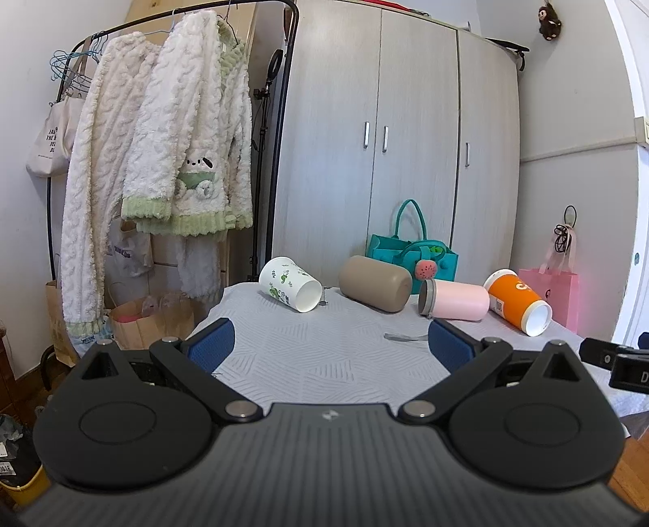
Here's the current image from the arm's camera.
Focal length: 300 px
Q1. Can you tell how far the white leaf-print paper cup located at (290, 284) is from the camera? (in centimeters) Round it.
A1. 43 cm

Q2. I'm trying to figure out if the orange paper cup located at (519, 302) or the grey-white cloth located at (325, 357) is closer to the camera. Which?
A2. The grey-white cloth

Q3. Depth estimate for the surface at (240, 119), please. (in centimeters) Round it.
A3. 88 cm

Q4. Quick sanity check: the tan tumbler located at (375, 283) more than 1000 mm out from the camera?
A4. Nope

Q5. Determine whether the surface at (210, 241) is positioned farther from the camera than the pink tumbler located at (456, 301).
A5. Yep

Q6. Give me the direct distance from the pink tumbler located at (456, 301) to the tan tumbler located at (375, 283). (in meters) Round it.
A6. 0.13 m

